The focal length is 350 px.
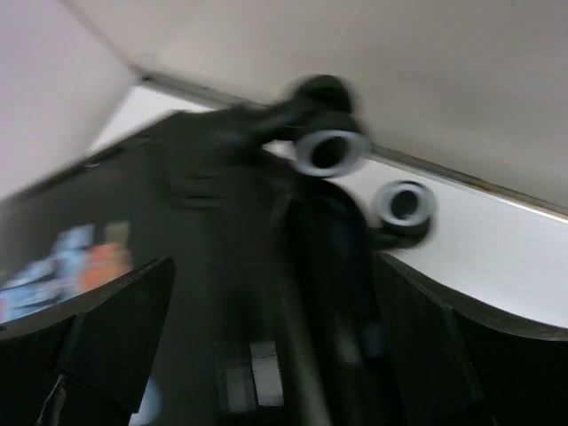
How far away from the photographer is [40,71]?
566 mm

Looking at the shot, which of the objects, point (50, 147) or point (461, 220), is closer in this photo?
point (461, 220)

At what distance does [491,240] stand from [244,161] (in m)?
0.28

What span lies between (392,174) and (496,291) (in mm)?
165

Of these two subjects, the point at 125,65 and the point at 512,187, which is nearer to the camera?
the point at 512,187

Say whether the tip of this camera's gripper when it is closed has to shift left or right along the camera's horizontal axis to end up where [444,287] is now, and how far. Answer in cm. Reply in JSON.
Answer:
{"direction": "right", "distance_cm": 5.3}

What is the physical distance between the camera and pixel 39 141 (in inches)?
23.85

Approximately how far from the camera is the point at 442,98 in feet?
1.05

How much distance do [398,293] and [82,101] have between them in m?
0.68

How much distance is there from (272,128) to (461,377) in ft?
0.50

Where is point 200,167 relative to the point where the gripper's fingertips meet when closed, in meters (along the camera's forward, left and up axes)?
(0.044, 0.039, 0.043)

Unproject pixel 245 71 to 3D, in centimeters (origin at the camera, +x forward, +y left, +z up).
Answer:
(48.3, 5.0, 18.8)

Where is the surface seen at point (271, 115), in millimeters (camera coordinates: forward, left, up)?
(198, 6, 53)

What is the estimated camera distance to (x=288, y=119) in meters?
0.20

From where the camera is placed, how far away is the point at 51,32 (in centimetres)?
55.5

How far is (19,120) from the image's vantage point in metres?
0.57

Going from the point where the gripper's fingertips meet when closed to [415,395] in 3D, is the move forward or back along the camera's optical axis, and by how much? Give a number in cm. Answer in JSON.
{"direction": "back", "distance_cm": 4.3}

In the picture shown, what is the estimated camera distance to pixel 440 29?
0.867 ft

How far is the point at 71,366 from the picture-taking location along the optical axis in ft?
0.27

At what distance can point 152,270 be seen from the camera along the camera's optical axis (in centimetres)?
12.8

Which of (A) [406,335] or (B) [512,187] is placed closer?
(A) [406,335]

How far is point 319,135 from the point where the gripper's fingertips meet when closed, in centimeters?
7.7

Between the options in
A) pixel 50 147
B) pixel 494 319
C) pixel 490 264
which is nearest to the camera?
pixel 494 319

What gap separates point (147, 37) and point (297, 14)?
0.32 meters

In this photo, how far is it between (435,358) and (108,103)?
718 mm

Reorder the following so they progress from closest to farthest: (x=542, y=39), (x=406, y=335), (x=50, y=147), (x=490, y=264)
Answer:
(x=406, y=335) → (x=542, y=39) → (x=490, y=264) → (x=50, y=147)

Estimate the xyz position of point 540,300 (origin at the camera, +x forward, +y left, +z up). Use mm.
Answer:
(319, -231, -80)
